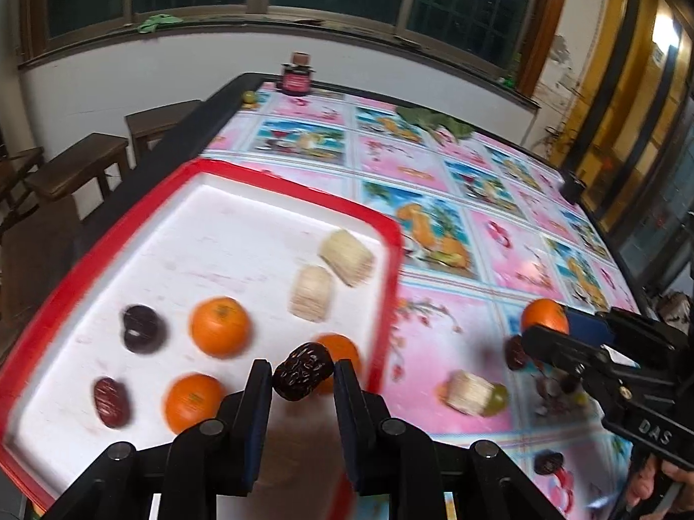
Prompt: Which direction, right or left as seen by the camera, moves the green fruit at (499, 398) horizontally farther from the wrinkled dark date at (310, 364)?
Response: Right.

Prompt: Which edge of the photo, left or right, is the green fruit at (499, 398) nearer to?
Response: Right.

